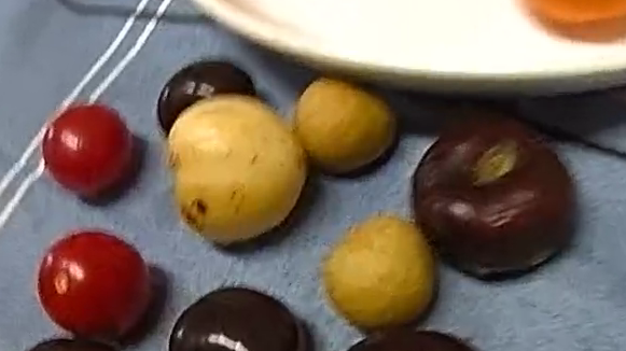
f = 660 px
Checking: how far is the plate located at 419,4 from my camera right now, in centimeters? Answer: I'd estimate 21.3 cm.
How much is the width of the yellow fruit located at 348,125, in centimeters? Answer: Around 2.8 cm across.
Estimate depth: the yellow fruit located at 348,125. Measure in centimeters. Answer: I'd estimate 17.7 cm.
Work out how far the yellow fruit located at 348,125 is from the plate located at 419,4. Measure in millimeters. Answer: Somewhere around 66 mm.
